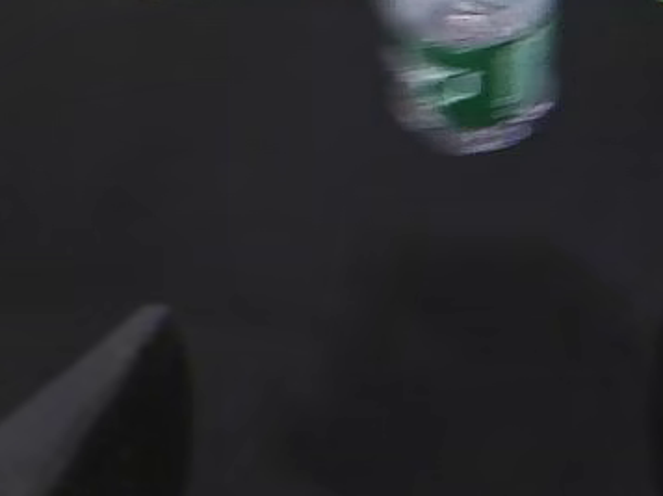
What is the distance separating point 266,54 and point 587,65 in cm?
13.3

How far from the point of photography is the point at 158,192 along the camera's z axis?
36.8 centimetres

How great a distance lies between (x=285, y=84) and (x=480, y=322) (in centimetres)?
13.0

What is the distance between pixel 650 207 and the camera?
0.322m

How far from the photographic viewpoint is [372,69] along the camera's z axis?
0.369m

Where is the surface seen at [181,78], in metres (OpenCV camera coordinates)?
(-0.062, -0.071, 0.386)

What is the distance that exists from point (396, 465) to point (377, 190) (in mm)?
102

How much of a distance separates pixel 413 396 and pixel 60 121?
190 mm

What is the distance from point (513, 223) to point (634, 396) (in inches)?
2.94

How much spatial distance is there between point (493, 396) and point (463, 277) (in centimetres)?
4.4

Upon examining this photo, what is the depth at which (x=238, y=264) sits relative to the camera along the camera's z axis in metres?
0.348

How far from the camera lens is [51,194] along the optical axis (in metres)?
0.379

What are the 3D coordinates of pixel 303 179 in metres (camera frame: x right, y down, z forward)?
(-0.011, -0.027, 0.356)

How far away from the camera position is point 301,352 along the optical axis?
33.0cm

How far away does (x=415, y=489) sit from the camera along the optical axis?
304 mm

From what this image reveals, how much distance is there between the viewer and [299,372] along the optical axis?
1.075 ft

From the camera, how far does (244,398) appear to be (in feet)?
1.079

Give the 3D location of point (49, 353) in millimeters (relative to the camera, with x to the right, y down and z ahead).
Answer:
(-102, 38, 352)
